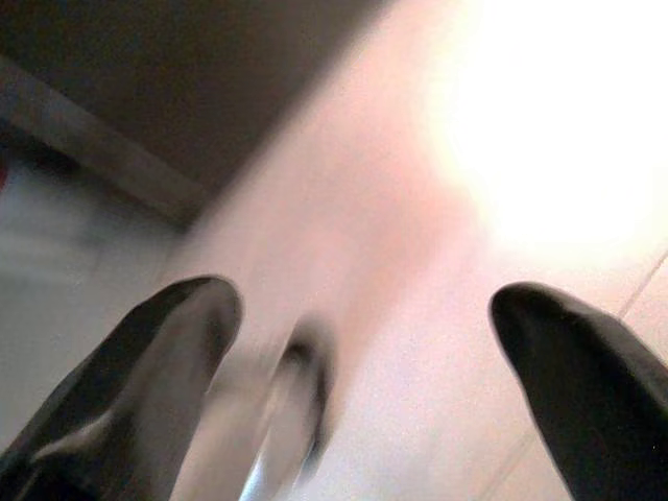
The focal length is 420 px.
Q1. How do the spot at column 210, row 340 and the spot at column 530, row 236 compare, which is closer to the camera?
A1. The spot at column 210, row 340.

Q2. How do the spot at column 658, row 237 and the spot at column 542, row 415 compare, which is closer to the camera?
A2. The spot at column 542, row 415.

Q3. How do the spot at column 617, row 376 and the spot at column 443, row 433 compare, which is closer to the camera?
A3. The spot at column 617, row 376.

